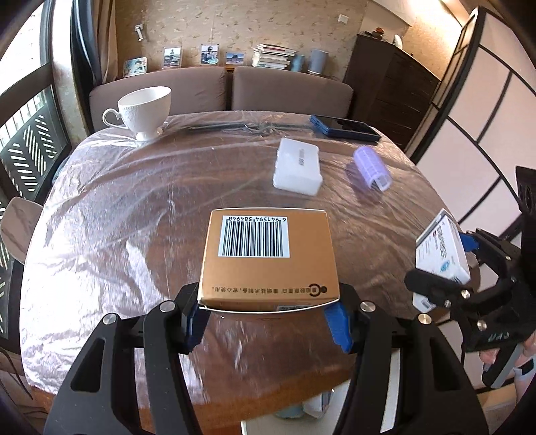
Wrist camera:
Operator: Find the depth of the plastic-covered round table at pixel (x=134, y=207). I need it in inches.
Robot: 7.3in.
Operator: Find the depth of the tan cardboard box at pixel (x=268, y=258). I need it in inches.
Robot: 3.0in.
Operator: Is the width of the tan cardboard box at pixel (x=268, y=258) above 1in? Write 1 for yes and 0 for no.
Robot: 1
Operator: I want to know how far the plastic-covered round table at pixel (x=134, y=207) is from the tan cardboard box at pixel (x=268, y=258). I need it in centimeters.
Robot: roughly 17.9cm
